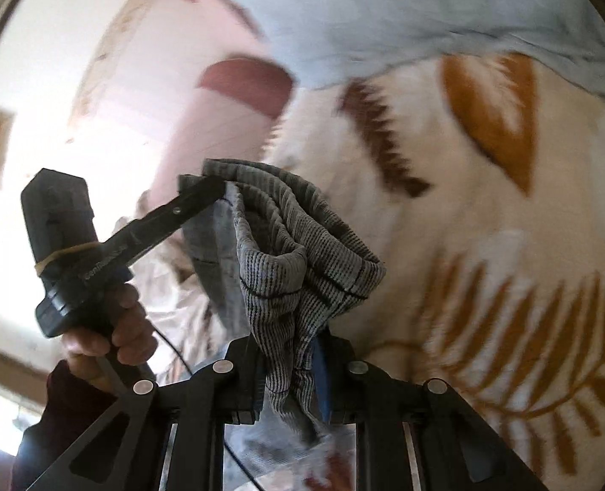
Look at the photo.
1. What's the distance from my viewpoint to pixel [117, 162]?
65.0 cm
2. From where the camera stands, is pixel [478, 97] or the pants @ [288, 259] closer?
the pants @ [288, 259]
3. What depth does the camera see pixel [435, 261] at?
14.6 cm
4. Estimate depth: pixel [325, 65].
30.5 cm
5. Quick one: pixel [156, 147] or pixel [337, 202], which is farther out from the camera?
pixel [156, 147]
